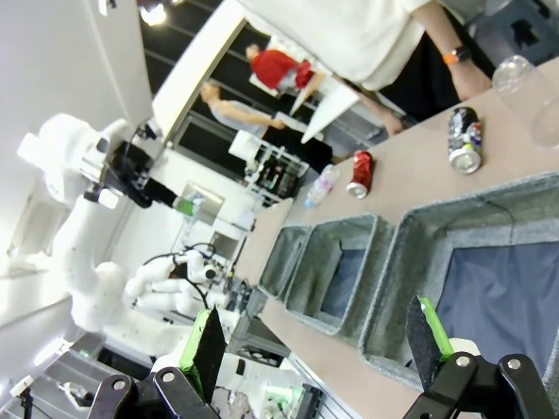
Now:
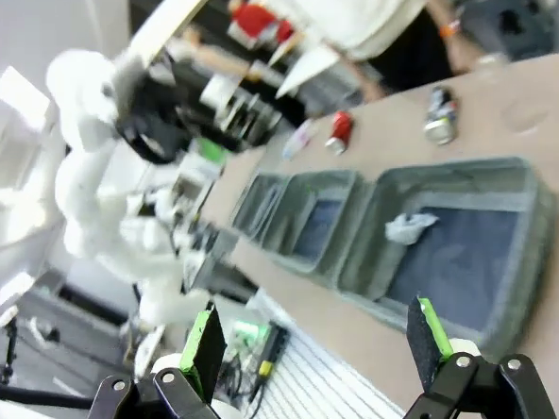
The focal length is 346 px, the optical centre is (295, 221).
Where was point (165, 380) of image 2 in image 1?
on the gripper
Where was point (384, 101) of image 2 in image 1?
[404, 134]
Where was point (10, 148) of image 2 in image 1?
[38, 212]
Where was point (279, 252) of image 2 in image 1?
[304, 311]
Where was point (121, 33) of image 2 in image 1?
[142, 94]
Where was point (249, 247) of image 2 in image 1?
[276, 306]
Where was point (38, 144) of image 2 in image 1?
[67, 208]
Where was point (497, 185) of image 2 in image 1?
[535, 212]
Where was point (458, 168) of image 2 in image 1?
[488, 198]
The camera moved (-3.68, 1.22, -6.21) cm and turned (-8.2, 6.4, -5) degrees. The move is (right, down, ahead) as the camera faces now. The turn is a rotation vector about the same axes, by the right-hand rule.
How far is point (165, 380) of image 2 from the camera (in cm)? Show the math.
Same point in image 1: it moves with the camera, so can't triangulate
Depth: about 9.4 cm
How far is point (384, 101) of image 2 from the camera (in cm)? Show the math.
Same point in image 1: (404, 134)
Lens distortion: too large to triangulate
Depth: about 85.0 cm
